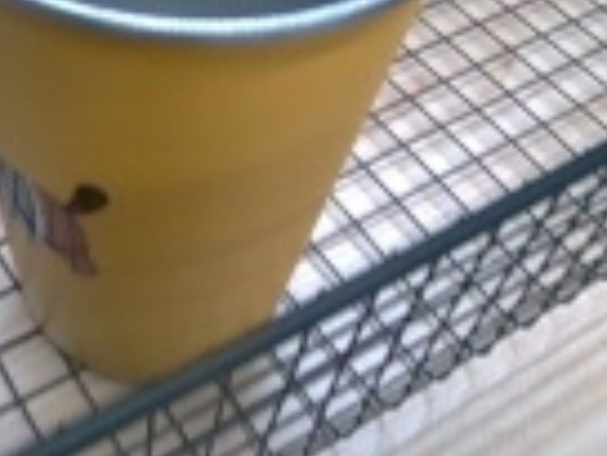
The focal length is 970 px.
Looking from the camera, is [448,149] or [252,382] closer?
[252,382]

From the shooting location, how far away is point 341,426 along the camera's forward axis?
0.694ft

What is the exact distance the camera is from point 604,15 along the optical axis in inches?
12.19

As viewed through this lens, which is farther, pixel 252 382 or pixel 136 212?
pixel 252 382

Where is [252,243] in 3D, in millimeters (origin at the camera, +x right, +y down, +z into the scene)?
(-9, 2, 163)

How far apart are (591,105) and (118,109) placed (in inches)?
7.57

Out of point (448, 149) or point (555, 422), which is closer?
point (555, 422)

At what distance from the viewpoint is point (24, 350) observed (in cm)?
20.5

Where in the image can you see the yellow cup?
[180, 20]

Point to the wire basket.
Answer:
(591, 154)

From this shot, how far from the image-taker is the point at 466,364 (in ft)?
0.746

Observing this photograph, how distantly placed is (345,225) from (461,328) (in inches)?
1.38

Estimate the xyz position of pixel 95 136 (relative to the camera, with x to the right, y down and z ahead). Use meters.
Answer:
(-0.028, -0.012, 0.129)

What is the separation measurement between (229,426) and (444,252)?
8.2 centimetres

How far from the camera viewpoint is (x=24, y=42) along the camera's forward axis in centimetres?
11.7

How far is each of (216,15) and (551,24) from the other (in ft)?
0.465

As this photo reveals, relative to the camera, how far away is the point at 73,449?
0.374 feet

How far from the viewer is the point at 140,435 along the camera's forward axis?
20.2 cm

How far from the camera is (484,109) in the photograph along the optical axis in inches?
10.84
